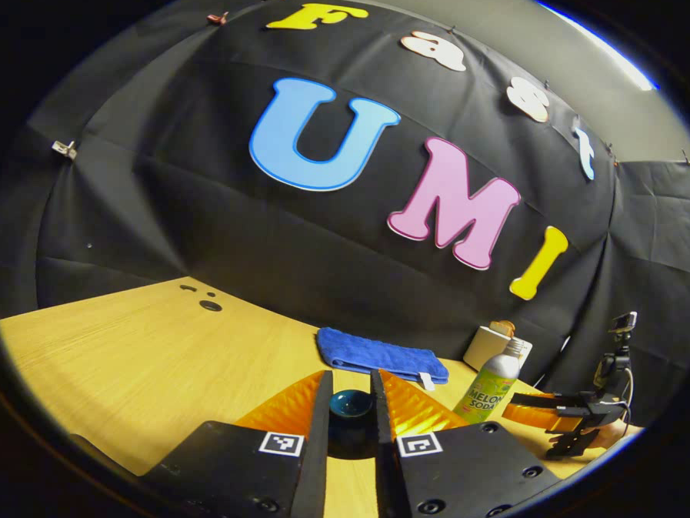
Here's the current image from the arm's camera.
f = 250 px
Question: What distance is point (418, 400) from the camera at? Answer in centimeters. Round it. Don't use digits.
Answer: nine centimetres

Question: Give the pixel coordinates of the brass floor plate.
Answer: not in view

Question: Compare point (331, 160) with point (465, 325): which one is closer to the camera?
Answer: point (331, 160)

Question: Where in the image can you see a bottle?
Answer: (491, 385)

